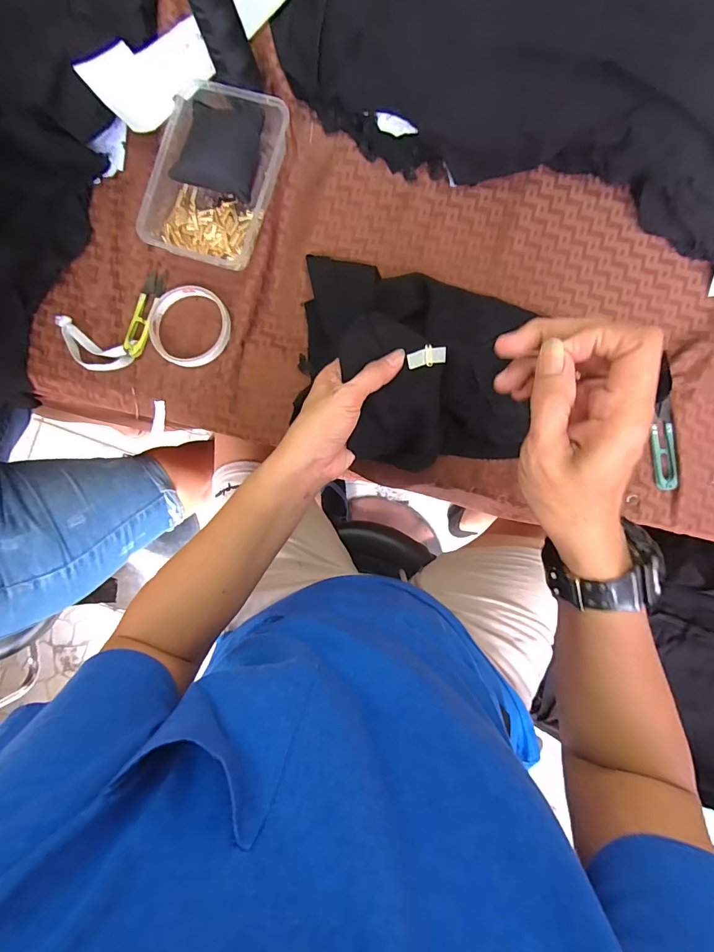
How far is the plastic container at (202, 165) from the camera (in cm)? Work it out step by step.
Edges: (240, 89), (188, 257)
True size ≈ 18.7 cm
Size in pixels = √((240 − 188)² + (257 − 89)²) = 176 px
Focal length ≈ 400 px
Distance = focal length × true size ÷ size in pixels = 400 × 18.7 ÷ 176 = 42.5 cm
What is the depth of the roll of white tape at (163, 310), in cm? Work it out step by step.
Edges: (189, 285), (189, 369)
True size ≈ 8.9 cm
Size in pixels = 369 − 285 = 84 px
Distance = focal length × true size ÷ size in pixels = 400 × 8.9 ÷ 84 = 42.4 cm
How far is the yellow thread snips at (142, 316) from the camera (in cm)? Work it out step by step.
Edges: (158, 273), (130, 356)
True size ≈ 9.6 cm
Size in pixels = √((158 − 130)² + (356 − 273)²) = 88 px
Distance = focal length × true size ÷ size in pixels = 400 × 9.6 ÷ 88 = 43.6 cm
